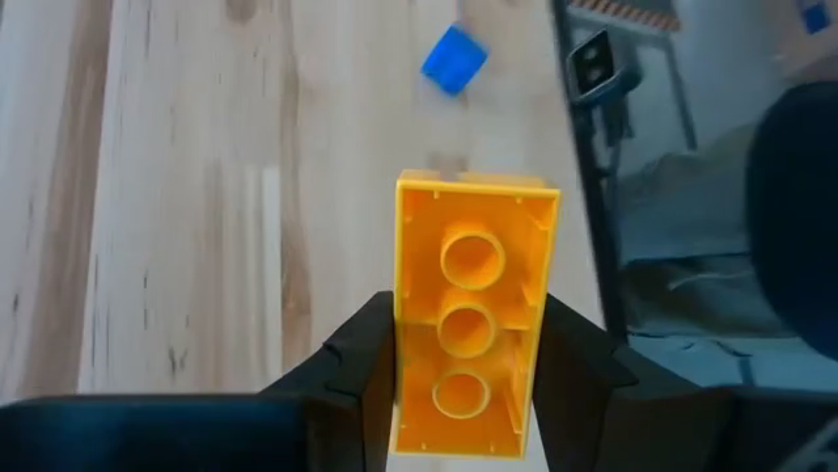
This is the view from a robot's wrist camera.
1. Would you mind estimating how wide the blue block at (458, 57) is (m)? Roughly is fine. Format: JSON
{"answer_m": 0.03}
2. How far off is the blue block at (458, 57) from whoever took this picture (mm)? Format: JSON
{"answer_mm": 275}
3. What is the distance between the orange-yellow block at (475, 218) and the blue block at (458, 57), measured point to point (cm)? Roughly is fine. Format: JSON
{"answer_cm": 22}
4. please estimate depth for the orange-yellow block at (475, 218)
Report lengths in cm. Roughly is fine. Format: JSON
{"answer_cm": 9}
